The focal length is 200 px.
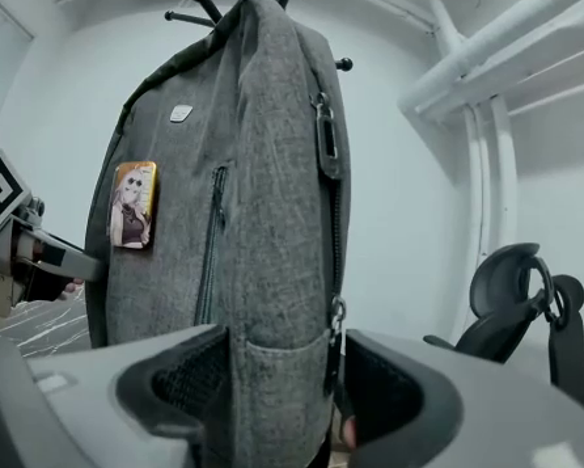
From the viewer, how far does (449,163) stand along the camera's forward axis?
1.224 metres

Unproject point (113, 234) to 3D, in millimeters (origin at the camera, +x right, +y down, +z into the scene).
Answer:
(-147, 1, 128)

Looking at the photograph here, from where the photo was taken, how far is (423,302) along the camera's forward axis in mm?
1208

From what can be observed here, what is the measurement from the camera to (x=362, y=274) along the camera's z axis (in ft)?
3.578

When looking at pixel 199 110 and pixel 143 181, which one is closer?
pixel 143 181

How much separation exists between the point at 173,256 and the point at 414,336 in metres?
1.618

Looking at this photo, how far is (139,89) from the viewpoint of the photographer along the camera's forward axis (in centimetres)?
18.0

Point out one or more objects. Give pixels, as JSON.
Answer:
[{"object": "side pocket", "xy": [283, 396]}]

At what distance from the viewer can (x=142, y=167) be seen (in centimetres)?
13.1

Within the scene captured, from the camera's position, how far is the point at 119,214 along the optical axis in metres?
0.128

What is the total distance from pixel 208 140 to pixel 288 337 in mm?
150

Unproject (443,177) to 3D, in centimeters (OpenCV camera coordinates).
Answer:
(109.8, -40.0, 121.1)

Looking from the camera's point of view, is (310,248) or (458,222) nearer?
(310,248)

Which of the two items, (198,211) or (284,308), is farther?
(198,211)

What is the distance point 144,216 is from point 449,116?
68.53 inches

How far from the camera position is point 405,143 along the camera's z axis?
1.130 meters

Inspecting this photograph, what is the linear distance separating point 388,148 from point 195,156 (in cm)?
126.0

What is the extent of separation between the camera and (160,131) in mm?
156
